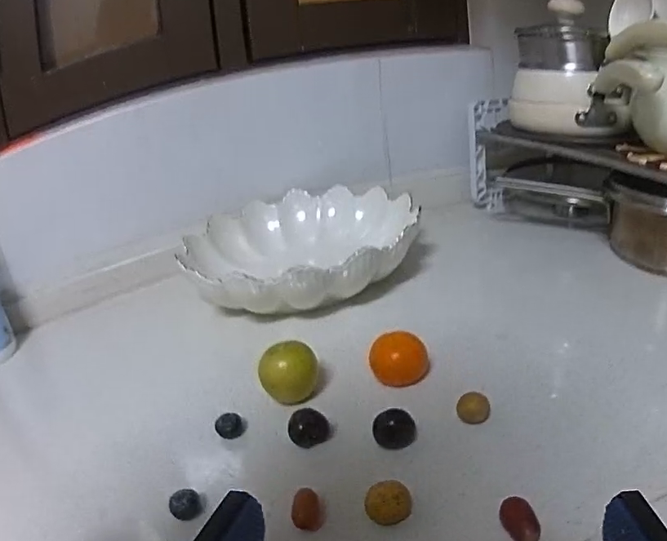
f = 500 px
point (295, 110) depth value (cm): 68.1
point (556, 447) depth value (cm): 29.1
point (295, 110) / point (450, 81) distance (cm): 23.9
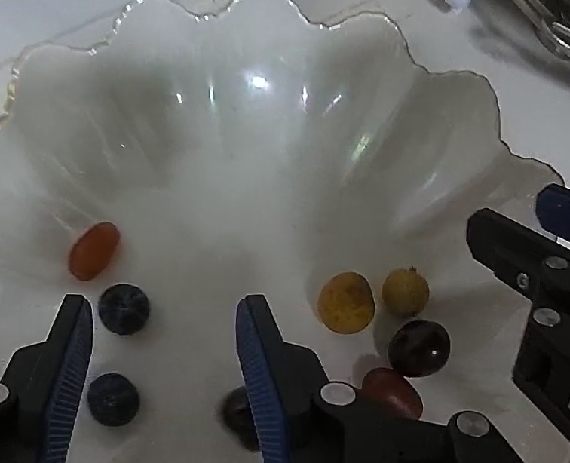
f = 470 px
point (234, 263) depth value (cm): 21.9
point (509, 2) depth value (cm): 39.9
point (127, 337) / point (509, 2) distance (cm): 46.2
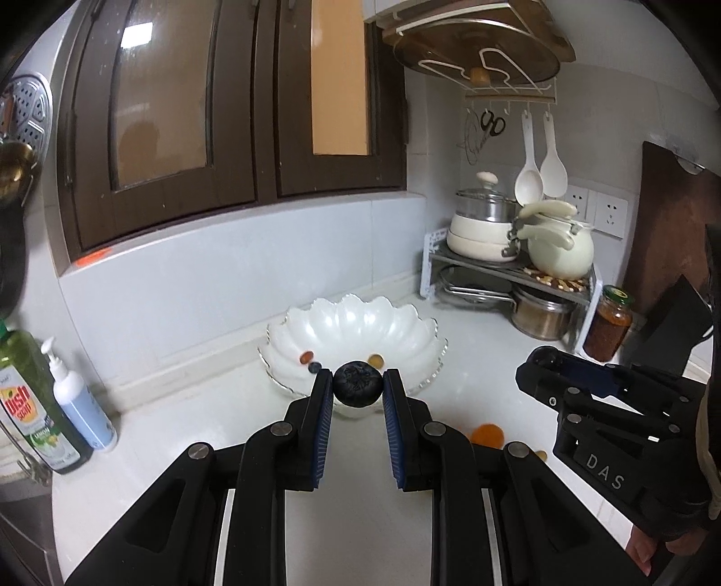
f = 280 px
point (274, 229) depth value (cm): 43.3
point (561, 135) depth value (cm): 42.7
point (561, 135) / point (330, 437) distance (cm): 78.1
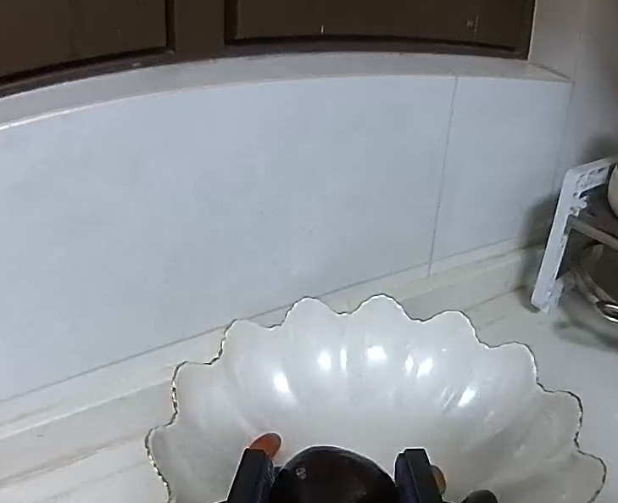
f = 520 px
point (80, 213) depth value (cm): 30.1
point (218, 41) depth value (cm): 36.7
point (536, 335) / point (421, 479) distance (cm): 45.8
